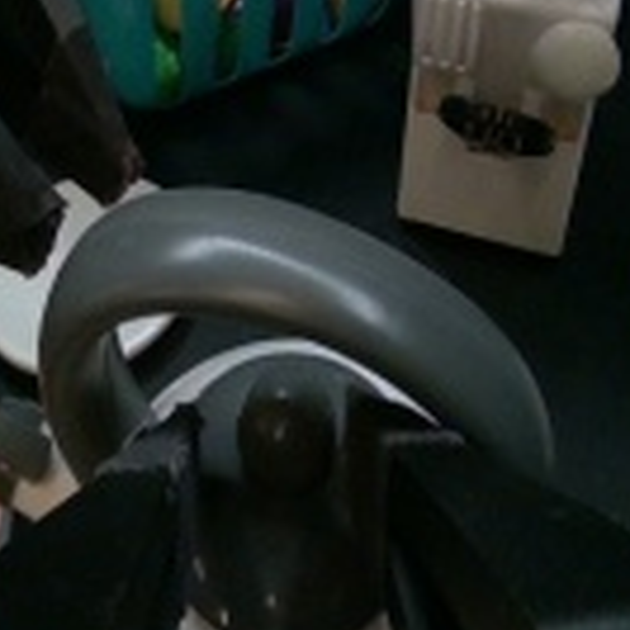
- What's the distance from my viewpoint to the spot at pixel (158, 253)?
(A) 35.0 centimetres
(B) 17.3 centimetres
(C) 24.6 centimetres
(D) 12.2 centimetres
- D
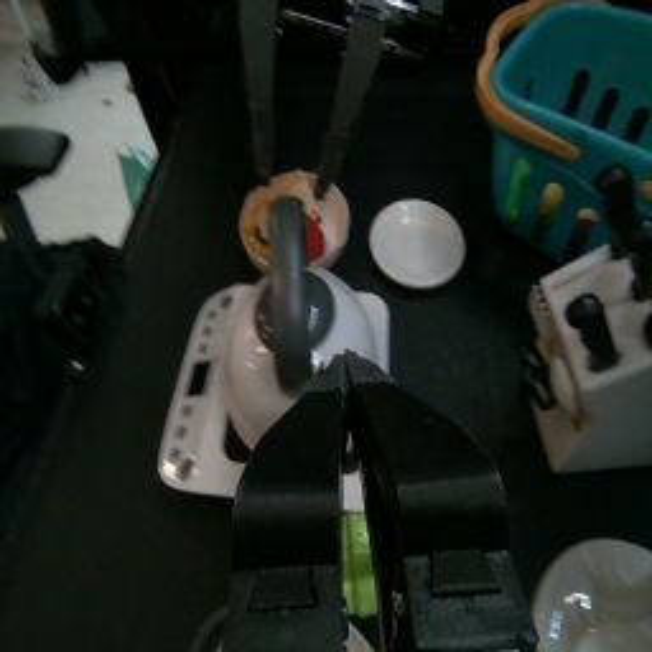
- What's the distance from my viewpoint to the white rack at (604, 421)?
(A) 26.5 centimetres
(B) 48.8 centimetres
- A
